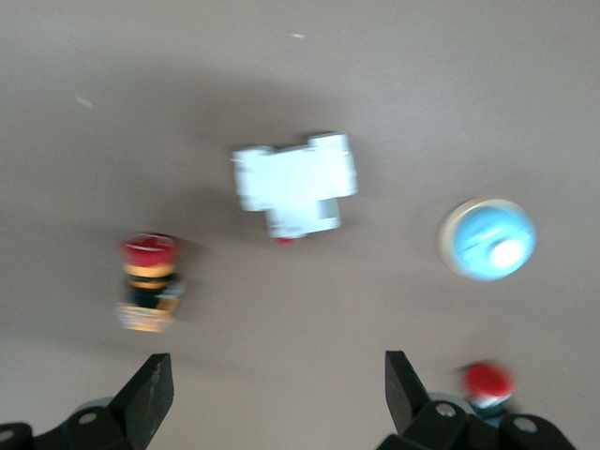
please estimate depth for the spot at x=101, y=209 about 11.8 inches
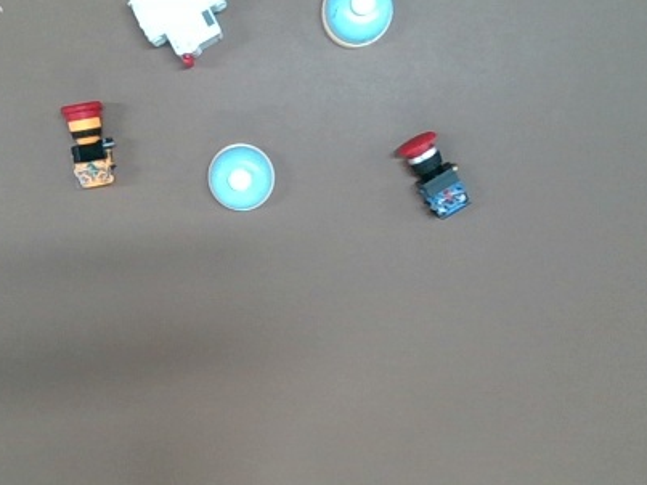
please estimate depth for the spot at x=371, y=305 about 25.3 inches
